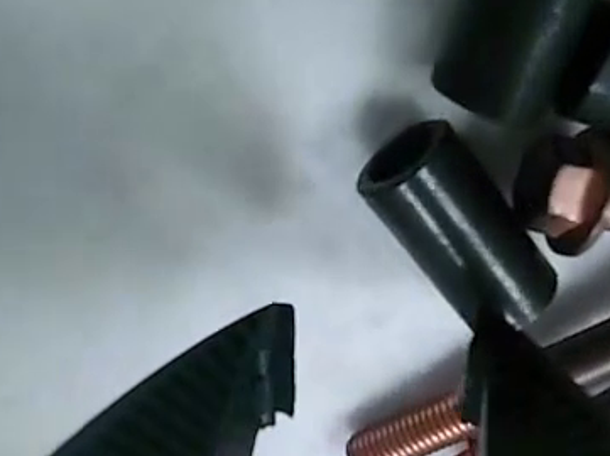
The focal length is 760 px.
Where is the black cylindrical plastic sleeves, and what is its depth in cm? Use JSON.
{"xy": [457, 223], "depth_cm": 12.0}
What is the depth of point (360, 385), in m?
0.15
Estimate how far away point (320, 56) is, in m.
0.12
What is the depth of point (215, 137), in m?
0.13
